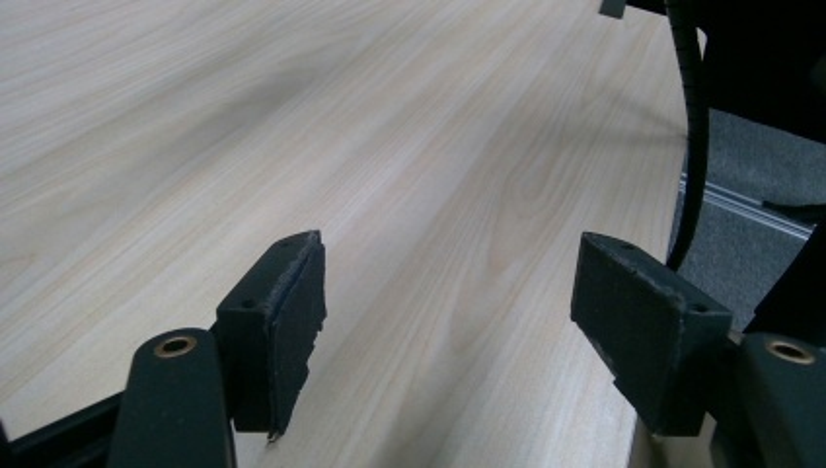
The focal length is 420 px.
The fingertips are six centimetres off the tabletop.
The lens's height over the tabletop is fifteen centimetres.
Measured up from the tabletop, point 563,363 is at zero centimetres.
